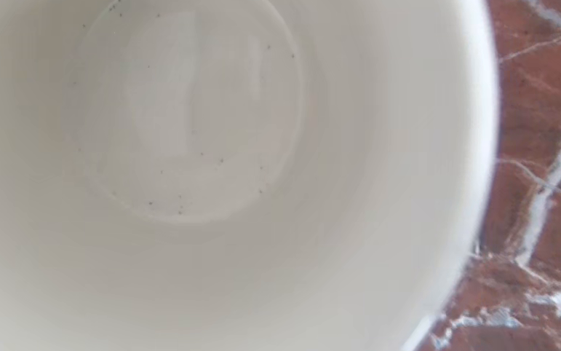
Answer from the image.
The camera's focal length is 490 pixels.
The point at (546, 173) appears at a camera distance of 20.4 centimetres.
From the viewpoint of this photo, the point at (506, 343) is 20.6 centimetres away.
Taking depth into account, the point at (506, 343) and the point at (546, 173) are 5.6 centimetres apart.
